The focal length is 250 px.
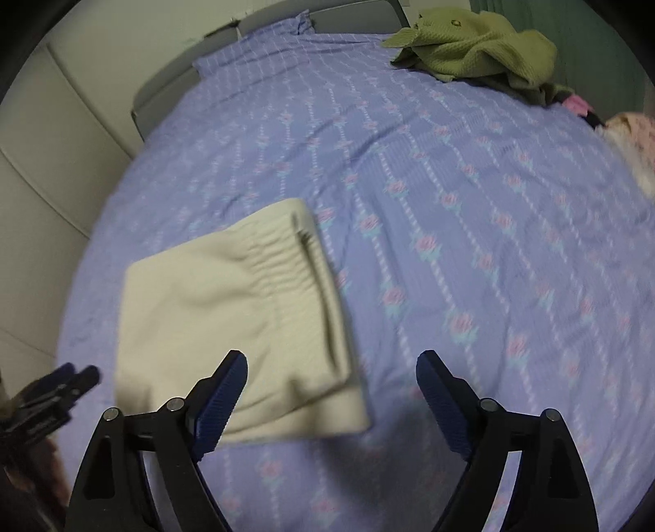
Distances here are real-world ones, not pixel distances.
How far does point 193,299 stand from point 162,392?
0.107 m

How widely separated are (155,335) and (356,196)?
0.935 feet

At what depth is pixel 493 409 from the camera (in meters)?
0.061

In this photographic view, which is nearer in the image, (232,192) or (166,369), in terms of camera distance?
(166,369)

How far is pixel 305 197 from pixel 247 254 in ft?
0.425

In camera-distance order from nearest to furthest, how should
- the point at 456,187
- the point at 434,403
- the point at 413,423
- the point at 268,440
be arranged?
1. the point at 434,403
2. the point at 413,423
3. the point at 268,440
4. the point at 456,187

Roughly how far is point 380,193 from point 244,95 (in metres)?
0.811

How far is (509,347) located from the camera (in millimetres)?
170

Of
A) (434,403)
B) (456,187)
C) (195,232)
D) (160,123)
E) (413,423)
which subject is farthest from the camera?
(160,123)

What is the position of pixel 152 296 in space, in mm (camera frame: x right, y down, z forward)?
(-218, 17, 251)

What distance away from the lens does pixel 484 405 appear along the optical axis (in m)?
0.064

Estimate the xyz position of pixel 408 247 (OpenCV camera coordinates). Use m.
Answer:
(0.075, -0.034, 0.237)

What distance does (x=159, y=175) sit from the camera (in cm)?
56.8

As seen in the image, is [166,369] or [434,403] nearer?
[434,403]

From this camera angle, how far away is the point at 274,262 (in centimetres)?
20.8

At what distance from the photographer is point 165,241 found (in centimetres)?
37.0

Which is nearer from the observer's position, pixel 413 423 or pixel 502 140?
pixel 413 423

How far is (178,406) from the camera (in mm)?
63

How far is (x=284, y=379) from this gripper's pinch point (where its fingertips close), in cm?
7.5

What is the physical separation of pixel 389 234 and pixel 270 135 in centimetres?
34.1

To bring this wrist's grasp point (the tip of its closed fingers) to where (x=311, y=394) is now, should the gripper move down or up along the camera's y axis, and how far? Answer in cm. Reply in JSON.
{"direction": "down", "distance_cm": 4.9}

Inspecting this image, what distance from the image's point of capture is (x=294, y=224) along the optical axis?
0.759ft

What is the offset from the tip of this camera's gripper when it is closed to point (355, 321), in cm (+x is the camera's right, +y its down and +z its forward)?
(2.0, -0.2, 9.2)

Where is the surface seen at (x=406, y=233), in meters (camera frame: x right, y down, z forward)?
(0.076, -0.049, 0.244)

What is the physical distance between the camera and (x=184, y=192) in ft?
1.409

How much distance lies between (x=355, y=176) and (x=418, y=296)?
178 millimetres

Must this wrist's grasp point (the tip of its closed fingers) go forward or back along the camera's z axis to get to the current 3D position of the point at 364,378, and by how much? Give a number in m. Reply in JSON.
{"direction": "forward", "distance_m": 0.068}
